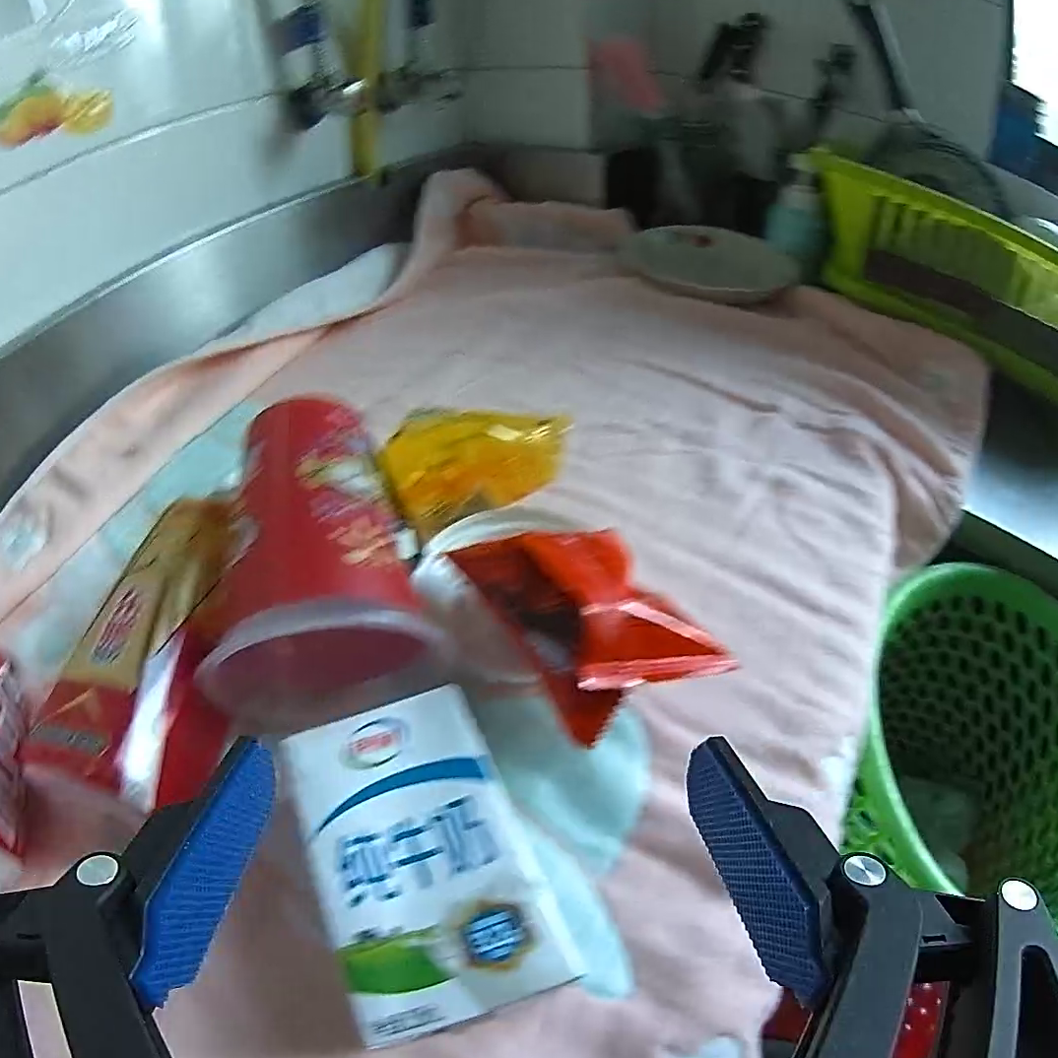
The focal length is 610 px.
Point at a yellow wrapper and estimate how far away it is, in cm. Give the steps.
Location: (468, 459)
Edge pixels: (457, 411), (500, 508)
Size in pixels = √((500 - 457)² + (508 - 411)²) = 106 px
Actual size ≈ 5.3 cm
Distance = focal length · actual size / size in pixels = 610 · 5.3 / 106 = 30.5 cm
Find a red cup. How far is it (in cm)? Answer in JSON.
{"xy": [320, 558], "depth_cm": 18.8}
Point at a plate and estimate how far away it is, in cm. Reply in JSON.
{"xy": [709, 257], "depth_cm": 55.0}
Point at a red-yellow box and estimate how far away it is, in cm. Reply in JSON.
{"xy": [133, 656], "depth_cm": 18.9}
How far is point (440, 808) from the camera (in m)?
0.175
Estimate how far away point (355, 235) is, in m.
0.514
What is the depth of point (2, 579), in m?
0.288
